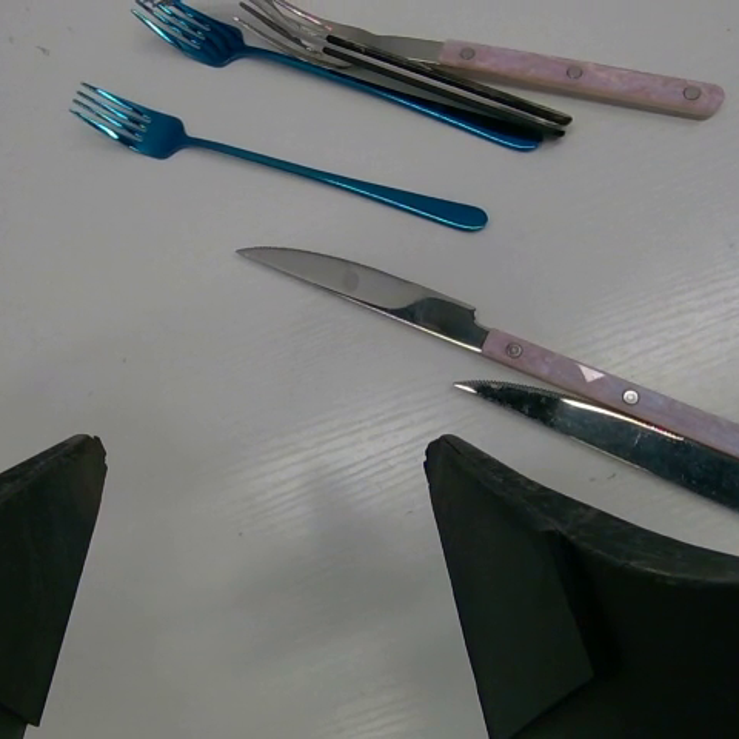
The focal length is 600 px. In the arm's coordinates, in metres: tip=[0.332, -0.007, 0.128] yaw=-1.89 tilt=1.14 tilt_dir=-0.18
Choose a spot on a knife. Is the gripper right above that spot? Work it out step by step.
Knife: pixel (678, 461)
Spot straight below the gripper: (348, 475)
Gap right in the picture ≈ 0.126 m
Gap up in the picture ≈ 0.003 m
Picture right, in the arm's axes = (cos(yaw), sin(yaw)) = (cos(-1.89), sin(-1.89)) = (-0.314, -0.949)
Picture up, in the arm's axes = (-sin(yaw), cos(yaw)) = (0.949, -0.314)
Move = gap right · picture right + gap up · picture up = 0.126 · (-0.314, -0.949) + 0.003 · (0.949, -0.314) = (-0.037, -0.121) m
New position = tip + move = (0.332, -0.007) + (-0.037, -0.121) = (0.295, -0.128) m
Length of the move = √((-0.037)² + (-0.121)²) = 0.127 m
Lined up (within 0.02 m)? 0.127 ≥ 0.02, so no
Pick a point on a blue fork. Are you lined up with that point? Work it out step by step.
Blue fork: pixel (154, 134)
Spot straight below the gripper: (348, 475)
Gap right in the picture ≈ -0.092 m
Gap up in the picture ≈ 0.174 m
Picture right, in the arm's axes = (cos(yaw), sin(yaw)) = (cos(-1.89), sin(-1.89)) = (-0.314, -0.949)
Picture up, in the arm's axes = (-sin(yaw), cos(yaw)) = (0.949, -0.314)
Move = gap right · picture right + gap up · picture up = -0.092 · (-0.314, -0.949) + 0.174 · (0.949, -0.314) = (0.194, 0.033) m
New position = tip + move = (0.332, -0.007) + (0.194, 0.033) = (0.526, 0.026) m
Length of the move = √(0.194² + 0.033²) = 0.197 m
Lined up (within 0.02 m)? 0.197 ≥ 0.02, so no
